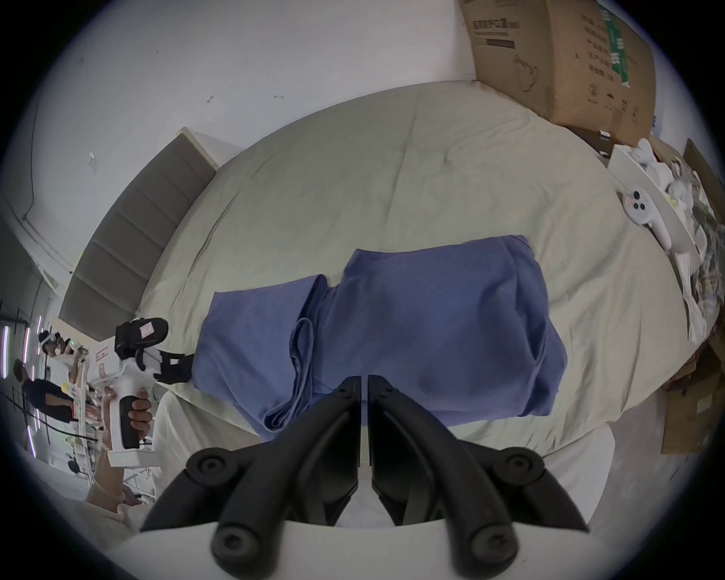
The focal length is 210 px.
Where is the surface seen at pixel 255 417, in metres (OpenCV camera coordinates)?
(-0.115, 0.137, 0.186)

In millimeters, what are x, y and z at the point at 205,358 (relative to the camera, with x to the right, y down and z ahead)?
(-221, 97, 242)

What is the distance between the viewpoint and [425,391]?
0.160 metres

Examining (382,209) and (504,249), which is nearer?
(504,249)

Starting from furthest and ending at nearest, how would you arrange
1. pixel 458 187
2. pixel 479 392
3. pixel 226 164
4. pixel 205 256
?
pixel 226 164, pixel 205 256, pixel 458 187, pixel 479 392

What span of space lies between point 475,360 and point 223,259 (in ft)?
1.503

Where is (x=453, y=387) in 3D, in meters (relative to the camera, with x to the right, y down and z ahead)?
(0.073, 0.078, 0.152)

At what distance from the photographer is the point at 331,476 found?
6.2 cm

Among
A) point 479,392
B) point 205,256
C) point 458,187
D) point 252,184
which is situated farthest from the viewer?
point 252,184

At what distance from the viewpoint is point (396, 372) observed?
0.175 meters

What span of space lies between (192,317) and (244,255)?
16.8 cm

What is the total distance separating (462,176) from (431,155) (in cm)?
8.6

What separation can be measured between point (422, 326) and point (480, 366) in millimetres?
62

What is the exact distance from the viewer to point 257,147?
80.3 cm

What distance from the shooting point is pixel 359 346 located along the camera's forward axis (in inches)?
7.71

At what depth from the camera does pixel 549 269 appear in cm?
17.4

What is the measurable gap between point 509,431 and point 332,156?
55.4 centimetres

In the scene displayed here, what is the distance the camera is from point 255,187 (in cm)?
50.3

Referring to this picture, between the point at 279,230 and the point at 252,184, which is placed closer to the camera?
the point at 279,230

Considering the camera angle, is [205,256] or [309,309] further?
[205,256]

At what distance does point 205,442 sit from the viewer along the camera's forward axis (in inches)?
8.58

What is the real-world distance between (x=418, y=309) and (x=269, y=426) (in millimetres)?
191

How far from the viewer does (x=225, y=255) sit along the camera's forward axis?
1.260 feet
